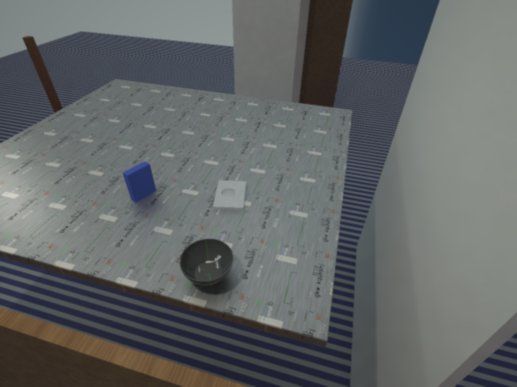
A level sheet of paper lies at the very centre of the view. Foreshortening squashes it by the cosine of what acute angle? around 50 degrees
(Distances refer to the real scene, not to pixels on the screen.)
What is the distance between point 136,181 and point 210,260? around 30.9 cm
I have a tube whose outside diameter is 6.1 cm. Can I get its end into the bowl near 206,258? yes
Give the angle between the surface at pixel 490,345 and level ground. around 90 degrees
